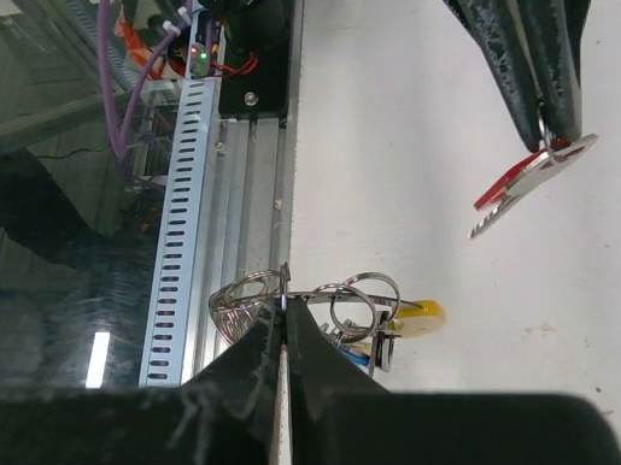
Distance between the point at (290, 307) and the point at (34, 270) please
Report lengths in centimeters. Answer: 42 centimeters
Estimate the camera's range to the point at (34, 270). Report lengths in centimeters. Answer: 45 centimeters
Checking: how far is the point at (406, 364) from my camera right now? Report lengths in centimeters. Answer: 36 centimeters
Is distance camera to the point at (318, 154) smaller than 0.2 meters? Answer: No
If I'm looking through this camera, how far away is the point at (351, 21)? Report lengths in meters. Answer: 0.49 meters
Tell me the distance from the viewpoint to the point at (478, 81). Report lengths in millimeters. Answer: 441 millimeters
